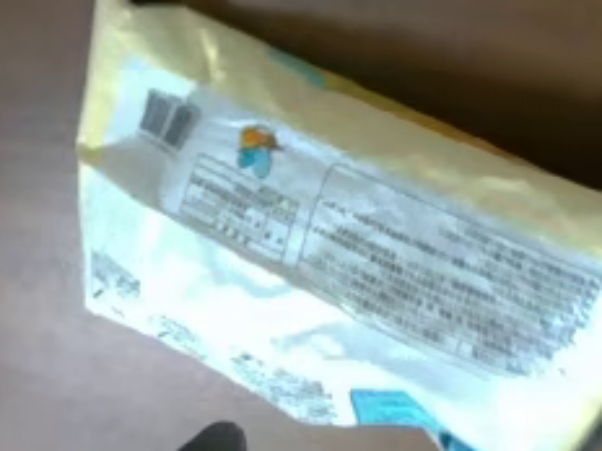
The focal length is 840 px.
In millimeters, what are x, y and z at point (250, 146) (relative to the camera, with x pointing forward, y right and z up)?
(255, -14, 24)

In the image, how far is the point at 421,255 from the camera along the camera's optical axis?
22.7 cm

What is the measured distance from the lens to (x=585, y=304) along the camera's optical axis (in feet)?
0.671

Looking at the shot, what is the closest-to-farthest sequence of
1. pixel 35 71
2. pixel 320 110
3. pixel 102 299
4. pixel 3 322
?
pixel 320 110, pixel 102 299, pixel 35 71, pixel 3 322

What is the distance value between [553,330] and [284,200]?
0.283 ft

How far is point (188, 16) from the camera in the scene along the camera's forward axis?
0.928 feet

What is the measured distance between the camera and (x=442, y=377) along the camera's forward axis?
0.235 metres

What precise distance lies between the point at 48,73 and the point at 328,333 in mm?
170

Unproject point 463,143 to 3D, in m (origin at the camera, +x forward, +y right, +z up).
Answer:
(0.238, 0.047, 0.023)

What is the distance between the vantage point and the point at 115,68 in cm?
28.8

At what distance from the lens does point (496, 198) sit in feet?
0.706

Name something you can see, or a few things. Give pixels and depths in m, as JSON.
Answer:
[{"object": "packet", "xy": [374, 281], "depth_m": 0.237}]

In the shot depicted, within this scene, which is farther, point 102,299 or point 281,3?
point 102,299

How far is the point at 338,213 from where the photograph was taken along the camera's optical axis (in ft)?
0.788

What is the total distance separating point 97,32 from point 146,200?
6.9 centimetres

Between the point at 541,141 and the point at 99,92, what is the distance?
0.147 m

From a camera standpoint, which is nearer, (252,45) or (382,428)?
(252,45)

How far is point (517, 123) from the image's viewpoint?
0.250 meters
